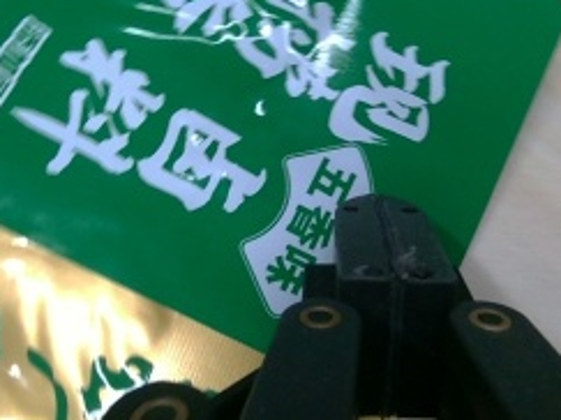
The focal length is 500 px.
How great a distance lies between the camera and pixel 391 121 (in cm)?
12.8

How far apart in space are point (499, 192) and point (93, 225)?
0.330 feet

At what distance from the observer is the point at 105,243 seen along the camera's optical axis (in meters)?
0.126

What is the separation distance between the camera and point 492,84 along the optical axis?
0.128 metres

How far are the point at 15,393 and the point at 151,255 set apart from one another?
42mm

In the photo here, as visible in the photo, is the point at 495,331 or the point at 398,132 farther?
the point at 398,132

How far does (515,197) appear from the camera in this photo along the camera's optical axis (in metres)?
0.118

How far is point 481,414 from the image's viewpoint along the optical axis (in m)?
0.060

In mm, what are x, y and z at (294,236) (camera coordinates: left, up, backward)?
(-4, -6, -119)

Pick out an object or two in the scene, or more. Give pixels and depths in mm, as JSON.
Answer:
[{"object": "green snack bag", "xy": [183, 95], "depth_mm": 132}]

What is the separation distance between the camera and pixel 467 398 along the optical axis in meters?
0.065

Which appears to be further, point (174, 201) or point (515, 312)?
point (174, 201)

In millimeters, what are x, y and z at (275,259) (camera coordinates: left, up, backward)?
(1, -12, -120)

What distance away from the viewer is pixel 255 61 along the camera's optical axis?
0.133 meters

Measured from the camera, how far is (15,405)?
118mm

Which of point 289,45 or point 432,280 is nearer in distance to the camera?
point 432,280

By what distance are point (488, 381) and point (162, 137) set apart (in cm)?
9.8

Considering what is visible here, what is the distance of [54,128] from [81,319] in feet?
0.158
